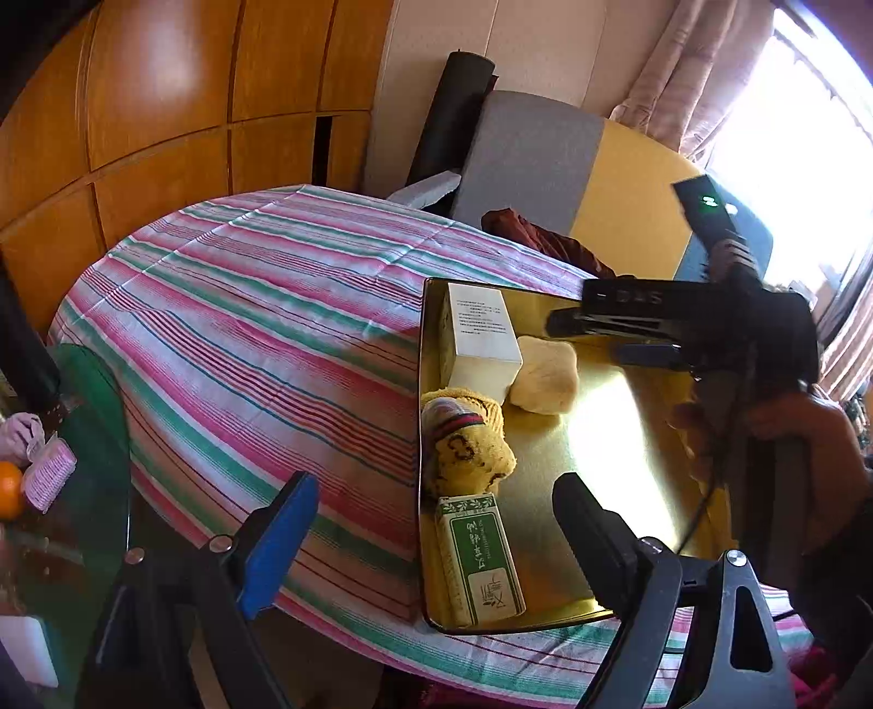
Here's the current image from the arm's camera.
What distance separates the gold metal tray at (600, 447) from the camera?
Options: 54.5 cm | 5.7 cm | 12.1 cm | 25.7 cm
25.7 cm
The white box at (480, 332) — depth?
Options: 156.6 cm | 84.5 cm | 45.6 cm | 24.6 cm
24.6 cm
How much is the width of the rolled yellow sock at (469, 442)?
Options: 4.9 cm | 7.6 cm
4.9 cm
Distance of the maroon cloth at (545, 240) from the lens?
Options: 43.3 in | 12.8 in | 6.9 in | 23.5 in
23.5 in
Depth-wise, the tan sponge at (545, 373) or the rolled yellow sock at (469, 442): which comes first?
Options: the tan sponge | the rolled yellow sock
the rolled yellow sock
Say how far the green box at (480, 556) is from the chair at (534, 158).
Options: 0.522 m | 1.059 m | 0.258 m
1.059 m
